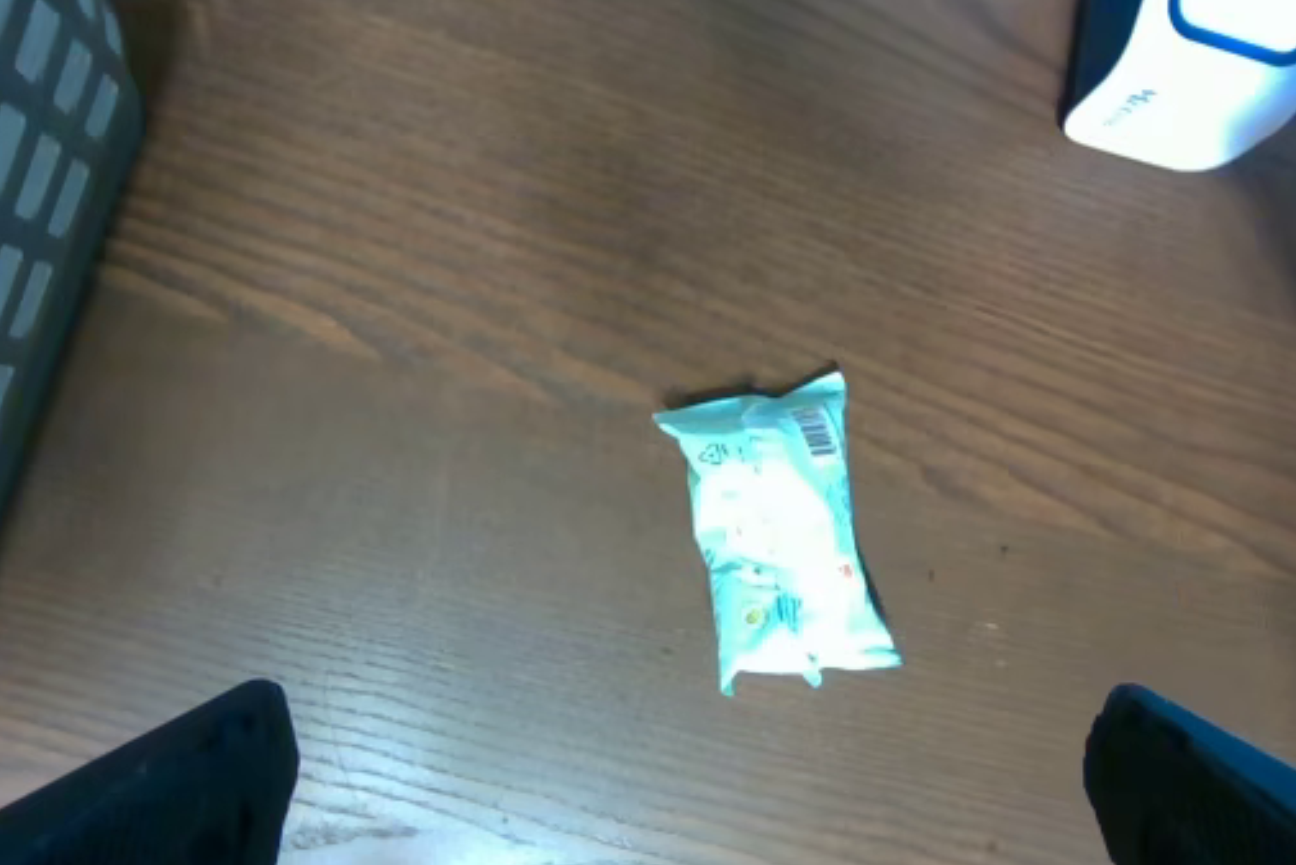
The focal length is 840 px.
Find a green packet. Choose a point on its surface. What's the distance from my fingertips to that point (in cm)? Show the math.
Where the fingertips would meet: pixel (678, 731), depth ~ 9.5 cm
Green packet: pixel (796, 617), depth ~ 33.3 cm
Ahead = object depth - fingertip depth = 33.3 - 9.5 = 23.8 cm
Right of the fingertips ~ 4.5 cm
Down from the fingertips ~ 3.8 cm
Total distance = sqrt(ahead**2 + right**2 + down**2) = sqrt(23.8**2 + 4.5**2 + 3.8**2) = 24.5 cm
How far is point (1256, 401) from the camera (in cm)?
41.4
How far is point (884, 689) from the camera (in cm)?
37.3
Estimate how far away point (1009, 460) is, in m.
0.389
